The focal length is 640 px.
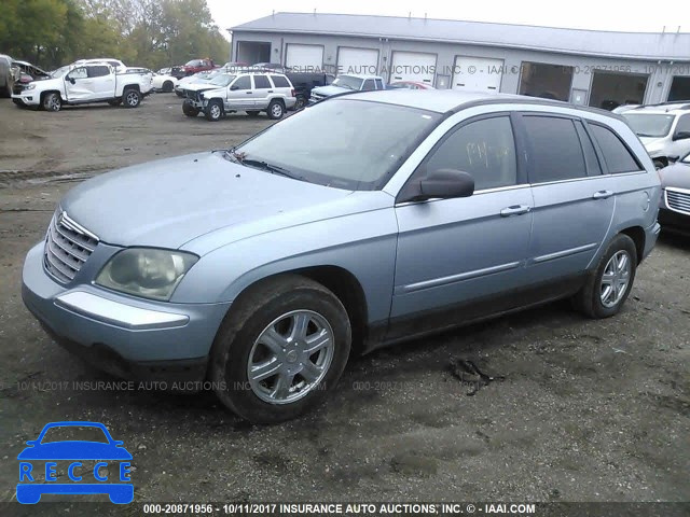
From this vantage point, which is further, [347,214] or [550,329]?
[550,329]

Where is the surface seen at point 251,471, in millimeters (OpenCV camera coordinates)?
(-429, 979, 2963)

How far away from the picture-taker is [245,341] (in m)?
3.07

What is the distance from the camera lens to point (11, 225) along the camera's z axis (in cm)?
678

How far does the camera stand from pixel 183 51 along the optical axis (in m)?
75.6

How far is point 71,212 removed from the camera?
11.3 ft

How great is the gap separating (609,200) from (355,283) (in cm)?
242

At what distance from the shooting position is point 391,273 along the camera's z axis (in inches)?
140

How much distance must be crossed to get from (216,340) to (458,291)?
1.59 m

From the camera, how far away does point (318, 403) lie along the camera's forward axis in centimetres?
348

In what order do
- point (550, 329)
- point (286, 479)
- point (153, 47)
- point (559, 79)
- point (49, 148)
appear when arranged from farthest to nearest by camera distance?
point (153, 47) → point (559, 79) → point (49, 148) → point (550, 329) → point (286, 479)

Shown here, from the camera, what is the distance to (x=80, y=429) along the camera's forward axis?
10.3ft

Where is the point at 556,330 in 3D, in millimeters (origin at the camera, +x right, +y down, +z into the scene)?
(1632, 552, 4965)

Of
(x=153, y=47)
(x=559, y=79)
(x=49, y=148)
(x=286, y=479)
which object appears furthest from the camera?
(x=153, y=47)

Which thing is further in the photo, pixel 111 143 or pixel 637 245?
pixel 111 143

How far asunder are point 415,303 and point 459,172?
2.58 feet

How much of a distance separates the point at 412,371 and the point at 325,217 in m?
1.32

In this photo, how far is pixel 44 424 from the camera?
318cm

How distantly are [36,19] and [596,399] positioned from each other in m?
40.0

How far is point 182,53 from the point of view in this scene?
75.6 m

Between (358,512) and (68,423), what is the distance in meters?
1.51

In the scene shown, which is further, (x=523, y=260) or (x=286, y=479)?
(x=523, y=260)

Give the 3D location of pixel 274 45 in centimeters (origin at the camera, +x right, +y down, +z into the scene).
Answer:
(-462, -1394, 4219)
